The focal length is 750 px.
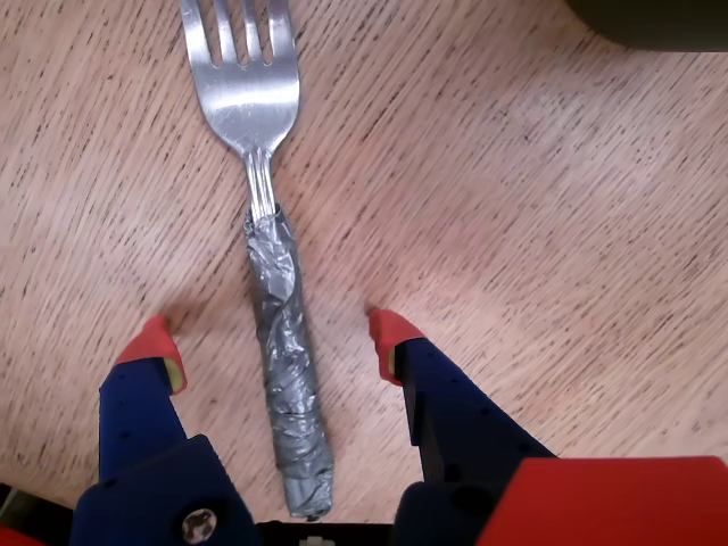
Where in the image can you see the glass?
(654,19)

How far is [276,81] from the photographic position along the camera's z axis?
0.481 ft

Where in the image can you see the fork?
(278, 284)
